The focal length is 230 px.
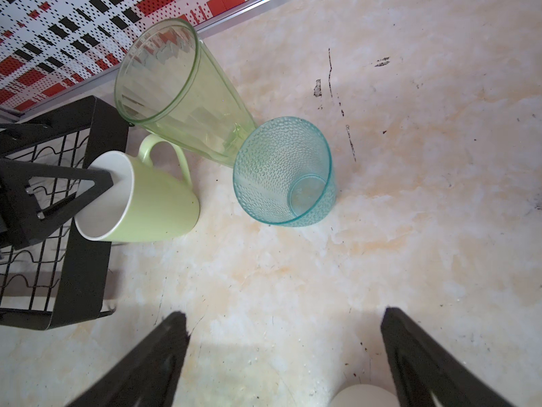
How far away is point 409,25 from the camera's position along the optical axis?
9.92 inches

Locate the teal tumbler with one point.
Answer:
(282, 172)

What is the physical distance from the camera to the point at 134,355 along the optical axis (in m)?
0.072

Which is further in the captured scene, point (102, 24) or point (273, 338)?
point (102, 24)

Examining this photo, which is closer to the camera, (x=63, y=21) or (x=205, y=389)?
(x=205, y=389)

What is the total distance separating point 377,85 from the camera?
0.833ft

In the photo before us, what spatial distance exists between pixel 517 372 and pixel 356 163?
20.5cm

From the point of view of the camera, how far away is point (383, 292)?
214 mm

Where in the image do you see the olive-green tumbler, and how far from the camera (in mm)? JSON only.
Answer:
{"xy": [181, 95], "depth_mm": 165}

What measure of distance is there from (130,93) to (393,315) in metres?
0.240

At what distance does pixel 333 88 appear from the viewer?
0.902 ft

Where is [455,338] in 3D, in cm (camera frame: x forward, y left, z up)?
(18.7, -15.7, -10.7)

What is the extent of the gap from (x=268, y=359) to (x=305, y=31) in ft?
1.255

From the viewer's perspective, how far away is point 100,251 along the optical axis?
0.314 metres

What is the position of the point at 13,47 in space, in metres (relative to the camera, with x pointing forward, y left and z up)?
(0.463, 0.497, 0.280)

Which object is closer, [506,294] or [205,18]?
[506,294]

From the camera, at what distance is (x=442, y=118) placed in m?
0.222

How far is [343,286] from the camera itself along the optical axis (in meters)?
0.229

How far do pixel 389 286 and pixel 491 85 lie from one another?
8.21 inches
